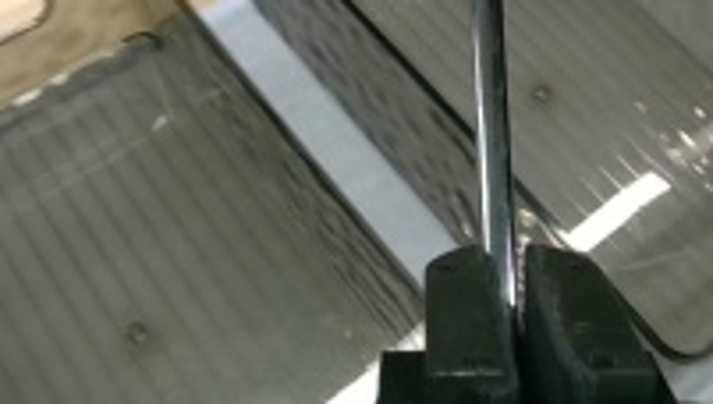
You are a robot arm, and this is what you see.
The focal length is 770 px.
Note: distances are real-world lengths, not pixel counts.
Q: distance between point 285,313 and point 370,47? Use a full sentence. A string stretched from point 285,313 to point 370,47 would measure 4.1 in.
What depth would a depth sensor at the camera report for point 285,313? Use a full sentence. The depth of point 285,313 is 11.7 in.
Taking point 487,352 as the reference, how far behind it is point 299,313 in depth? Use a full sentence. In this image, point 299,313 is behind point 487,352 by roughly 8.7 in.
